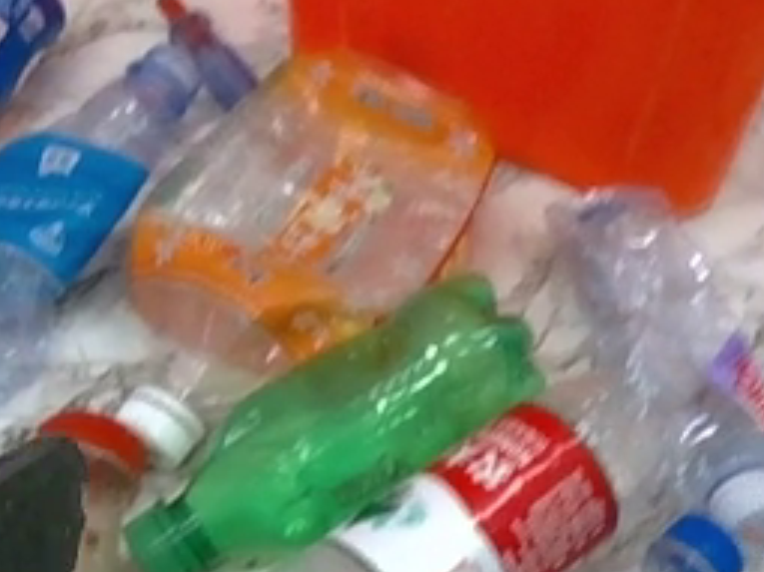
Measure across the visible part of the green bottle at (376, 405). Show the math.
Real size ≈ 15.5 cm
Endpoints: (140, 563), (509, 317)
Size in the image = sqrt((509 - 140)^2 + (563 - 317)^2) = 443 px
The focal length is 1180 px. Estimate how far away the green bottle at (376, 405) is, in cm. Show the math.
Depth = focal length * real size / size in the image = 1180 * 15.5 / 443 = 41.3 cm
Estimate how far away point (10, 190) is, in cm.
47.2
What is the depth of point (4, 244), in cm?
44.7
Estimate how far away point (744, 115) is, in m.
0.526
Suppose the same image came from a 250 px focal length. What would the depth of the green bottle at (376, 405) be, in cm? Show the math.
Depth = focal length * real size / size in the image = 250 * 15.5 / 443 = 8.7 cm
